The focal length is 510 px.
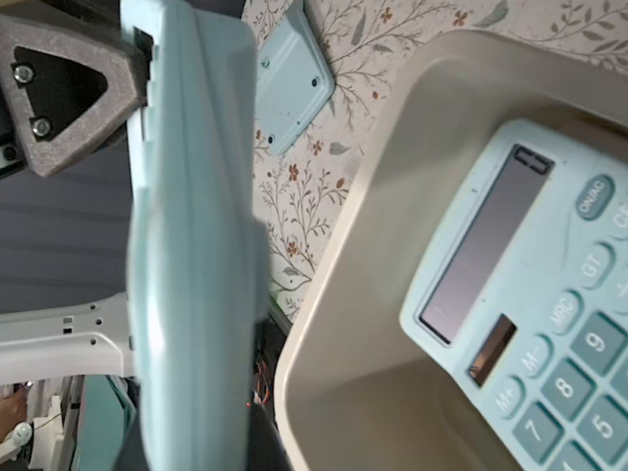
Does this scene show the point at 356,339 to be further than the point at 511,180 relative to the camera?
Yes

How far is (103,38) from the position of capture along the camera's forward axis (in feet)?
0.506

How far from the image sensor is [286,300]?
0.569 meters

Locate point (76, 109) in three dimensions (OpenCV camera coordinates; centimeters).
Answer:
(-9.5, -4.6, 18.5)

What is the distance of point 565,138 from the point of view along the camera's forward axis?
218mm

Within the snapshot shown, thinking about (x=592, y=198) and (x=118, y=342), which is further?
(x=118, y=342)

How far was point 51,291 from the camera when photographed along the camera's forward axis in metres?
0.775

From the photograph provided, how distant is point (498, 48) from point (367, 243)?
107 millimetres

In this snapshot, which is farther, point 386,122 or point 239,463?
point 386,122

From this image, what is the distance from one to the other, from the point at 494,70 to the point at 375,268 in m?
0.113

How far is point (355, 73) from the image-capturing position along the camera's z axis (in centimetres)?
49.5

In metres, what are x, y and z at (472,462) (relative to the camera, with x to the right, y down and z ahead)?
(0.080, 0.110, 0.325)

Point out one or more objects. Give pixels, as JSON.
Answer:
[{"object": "calculator", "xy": [185, 206]}]

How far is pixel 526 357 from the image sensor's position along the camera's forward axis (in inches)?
9.06

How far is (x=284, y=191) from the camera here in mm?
585

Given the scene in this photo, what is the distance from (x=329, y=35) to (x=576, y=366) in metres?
0.403

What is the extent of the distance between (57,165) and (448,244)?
0.587 feet

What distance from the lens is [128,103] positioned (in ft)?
0.498
